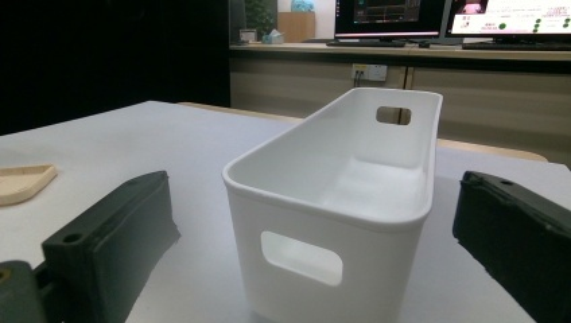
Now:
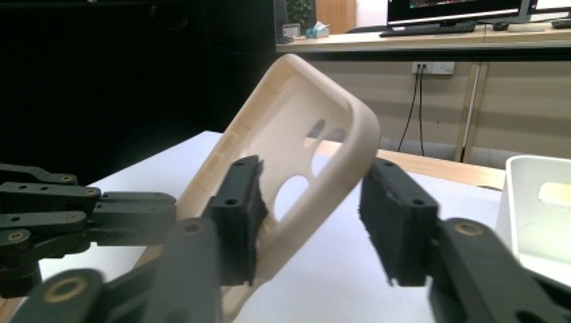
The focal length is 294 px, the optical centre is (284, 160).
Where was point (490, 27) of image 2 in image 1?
[416, 45]
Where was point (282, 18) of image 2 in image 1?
[239, 23]
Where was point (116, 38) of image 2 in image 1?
[67, 21]
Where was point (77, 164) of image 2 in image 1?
hidden
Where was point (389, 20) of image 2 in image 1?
[336, 33]
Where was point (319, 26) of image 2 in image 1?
[275, 33]
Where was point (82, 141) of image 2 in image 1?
[22, 121]
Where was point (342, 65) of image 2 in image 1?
[292, 68]
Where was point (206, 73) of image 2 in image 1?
[161, 66]
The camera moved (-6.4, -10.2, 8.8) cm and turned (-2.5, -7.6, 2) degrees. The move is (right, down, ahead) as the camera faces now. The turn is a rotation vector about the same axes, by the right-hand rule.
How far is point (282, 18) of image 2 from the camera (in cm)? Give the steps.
Match in image 1: (239, 23)
Lens distortion: small
With the camera's turn undone = (239, 23) rotated by (2.5, 7.6, -2) degrees = (273, 10)
Shift in x = 273 - 282 = -9 px, too small to triangulate
Depth by eye ≈ 208.9 cm
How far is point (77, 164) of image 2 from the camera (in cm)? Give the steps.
Match in image 1: hidden, so can't triangulate
Depth by eye ≈ 119.0 cm
